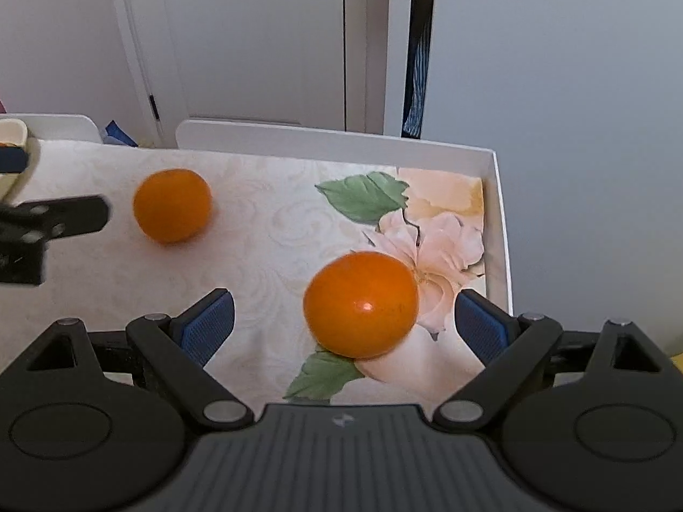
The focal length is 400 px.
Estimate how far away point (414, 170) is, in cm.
31.6
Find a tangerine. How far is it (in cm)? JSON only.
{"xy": [361, 305], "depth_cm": 18.9}
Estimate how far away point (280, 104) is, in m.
1.35
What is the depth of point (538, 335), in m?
0.08
